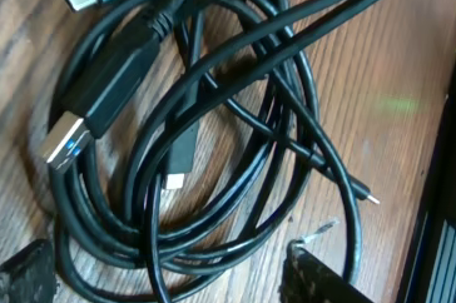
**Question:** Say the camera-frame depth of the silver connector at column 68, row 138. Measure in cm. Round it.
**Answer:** 11

